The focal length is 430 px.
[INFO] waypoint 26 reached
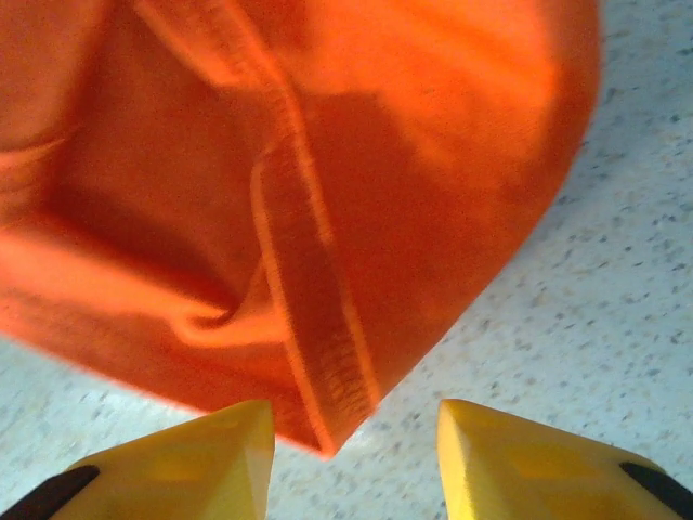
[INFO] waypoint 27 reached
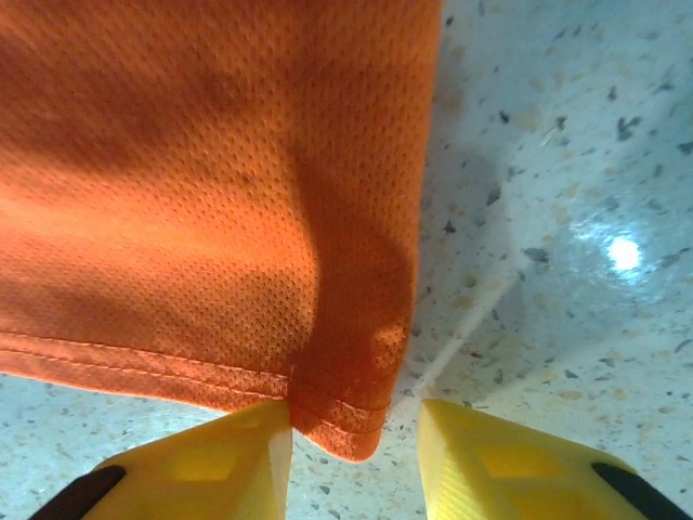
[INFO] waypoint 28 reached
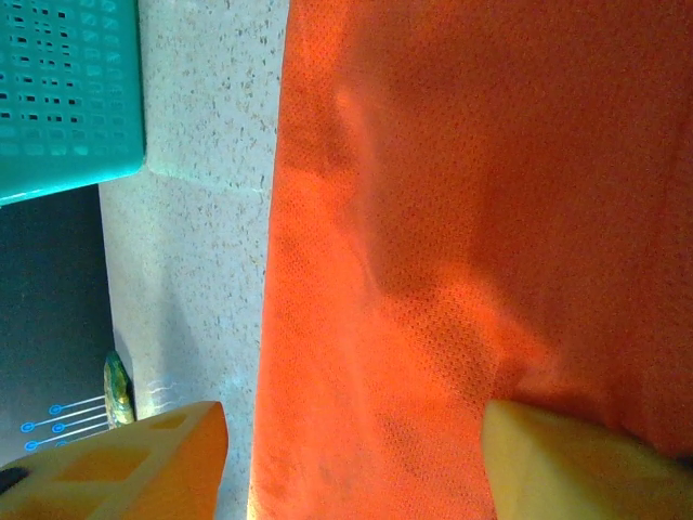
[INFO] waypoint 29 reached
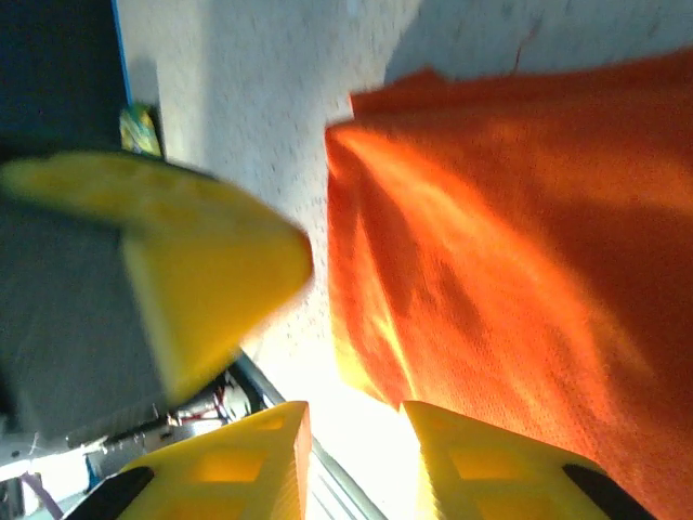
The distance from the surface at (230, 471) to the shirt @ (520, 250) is 9 cm.
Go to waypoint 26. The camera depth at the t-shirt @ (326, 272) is 11 cm.
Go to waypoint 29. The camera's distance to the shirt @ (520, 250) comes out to 11 cm.
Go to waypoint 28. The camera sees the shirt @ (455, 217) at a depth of 10 cm.
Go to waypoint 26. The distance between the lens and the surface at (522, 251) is 14 cm.
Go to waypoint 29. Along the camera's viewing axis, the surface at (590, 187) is 9 cm out.
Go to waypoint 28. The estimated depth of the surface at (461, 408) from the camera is 11 cm.
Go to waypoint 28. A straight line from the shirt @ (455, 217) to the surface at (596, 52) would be 4 cm long.
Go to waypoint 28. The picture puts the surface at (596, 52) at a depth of 7 cm.
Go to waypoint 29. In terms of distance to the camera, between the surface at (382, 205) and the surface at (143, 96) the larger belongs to the surface at (143, 96).
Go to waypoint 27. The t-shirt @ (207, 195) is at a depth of 7 cm.
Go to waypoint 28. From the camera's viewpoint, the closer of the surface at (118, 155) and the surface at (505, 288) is the surface at (505, 288).
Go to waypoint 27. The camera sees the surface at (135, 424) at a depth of 11 cm.
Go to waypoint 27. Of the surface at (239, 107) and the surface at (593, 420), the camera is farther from the surface at (593, 420).
